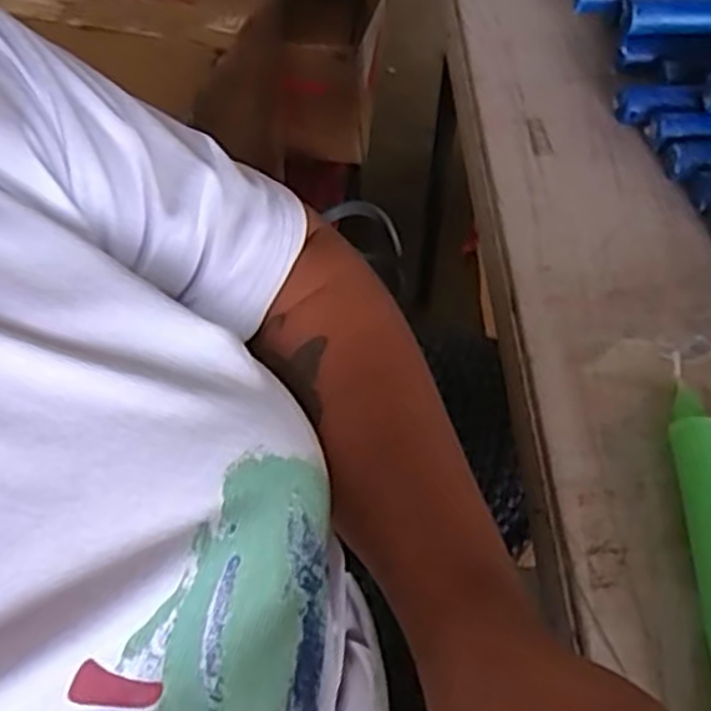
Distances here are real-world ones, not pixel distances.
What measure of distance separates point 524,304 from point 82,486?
0.902ft

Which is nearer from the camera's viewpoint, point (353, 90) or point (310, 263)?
point (310, 263)

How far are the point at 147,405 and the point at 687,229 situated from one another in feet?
1.109

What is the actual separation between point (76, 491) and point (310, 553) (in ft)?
0.307

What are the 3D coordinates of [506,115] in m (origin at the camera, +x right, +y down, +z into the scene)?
(0.097, -0.154, 0.500)

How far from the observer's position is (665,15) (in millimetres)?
486

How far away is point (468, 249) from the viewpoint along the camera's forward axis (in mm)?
955

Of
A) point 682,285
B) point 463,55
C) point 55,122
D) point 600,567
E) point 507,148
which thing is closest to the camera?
point 55,122

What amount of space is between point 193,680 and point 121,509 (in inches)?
2.33

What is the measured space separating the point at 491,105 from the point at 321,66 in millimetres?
454

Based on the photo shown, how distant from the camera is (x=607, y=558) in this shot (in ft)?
1.193

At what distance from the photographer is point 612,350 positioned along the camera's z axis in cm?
40.7

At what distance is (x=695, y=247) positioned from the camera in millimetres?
439

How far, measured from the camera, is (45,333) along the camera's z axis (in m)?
0.224

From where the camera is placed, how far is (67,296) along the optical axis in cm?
23.1

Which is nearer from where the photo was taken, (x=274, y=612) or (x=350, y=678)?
(x=274, y=612)

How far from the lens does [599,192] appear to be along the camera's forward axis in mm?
464

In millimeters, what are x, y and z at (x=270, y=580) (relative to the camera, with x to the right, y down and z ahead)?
(-28, 74, 263)

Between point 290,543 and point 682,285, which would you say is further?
point 682,285

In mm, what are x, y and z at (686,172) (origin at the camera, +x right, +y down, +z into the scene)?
(192, -106, 450)

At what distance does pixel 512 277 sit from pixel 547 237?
0.032m

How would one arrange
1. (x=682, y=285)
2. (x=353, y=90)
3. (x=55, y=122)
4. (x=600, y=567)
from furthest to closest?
(x=353, y=90) > (x=682, y=285) > (x=600, y=567) > (x=55, y=122)

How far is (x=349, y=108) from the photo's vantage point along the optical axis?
953 millimetres
